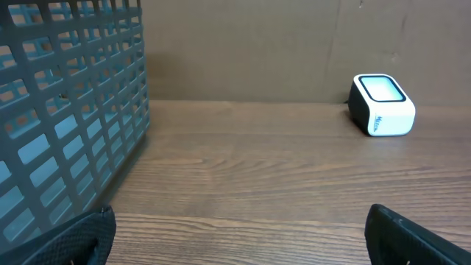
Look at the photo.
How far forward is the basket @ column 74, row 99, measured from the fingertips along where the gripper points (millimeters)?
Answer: 139 mm
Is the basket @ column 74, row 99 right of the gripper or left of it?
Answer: left
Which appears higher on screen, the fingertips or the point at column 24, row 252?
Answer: the fingertips
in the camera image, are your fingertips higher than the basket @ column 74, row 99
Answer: no
